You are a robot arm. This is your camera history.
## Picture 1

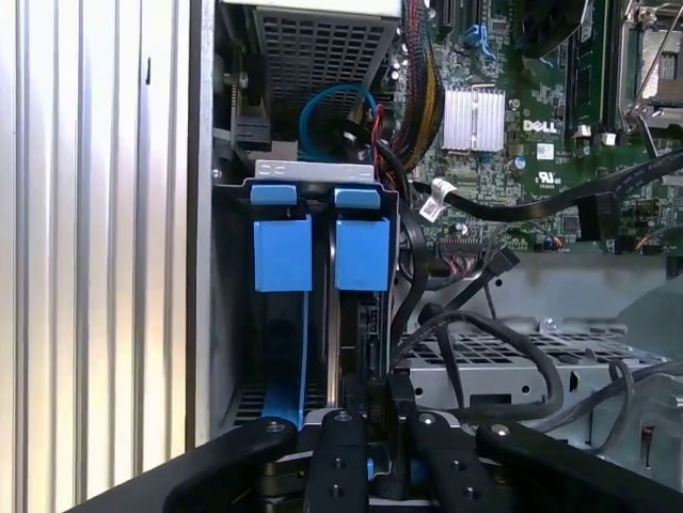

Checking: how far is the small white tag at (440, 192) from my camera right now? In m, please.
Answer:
Approximately 0.211 m.
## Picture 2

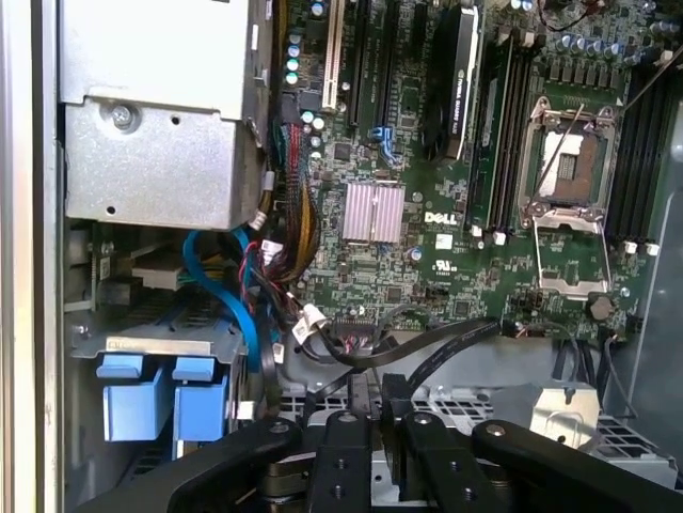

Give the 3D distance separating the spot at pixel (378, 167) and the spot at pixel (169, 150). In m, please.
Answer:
I get 0.182 m.
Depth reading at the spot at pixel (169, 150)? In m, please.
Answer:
Its depth is about 0.161 m.
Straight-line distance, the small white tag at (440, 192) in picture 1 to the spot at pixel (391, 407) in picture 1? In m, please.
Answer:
Somewhere around 0.115 m.
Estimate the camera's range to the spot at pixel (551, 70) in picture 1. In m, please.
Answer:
I'd estimate 0.303 m.
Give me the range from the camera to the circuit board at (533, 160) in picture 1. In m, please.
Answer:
About 0.306 m.
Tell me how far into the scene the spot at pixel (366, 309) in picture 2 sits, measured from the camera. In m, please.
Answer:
The camera is 0.332 m from the spot at pixel (366, 309) in picture 2.
